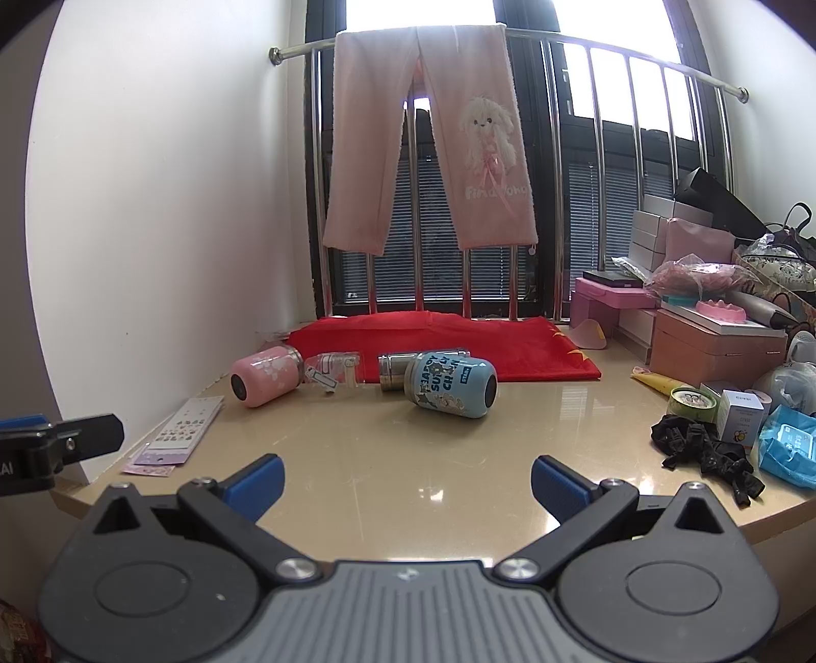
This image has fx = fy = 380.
In this photo, with respect to the red cloth seen at 525,351, does the pink cup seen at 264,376 appear left or right?
Answer: left
So the gripper opens to 5.5cm. Is the pink cup too wide for it? Reply YES or NO.
Answer: YES
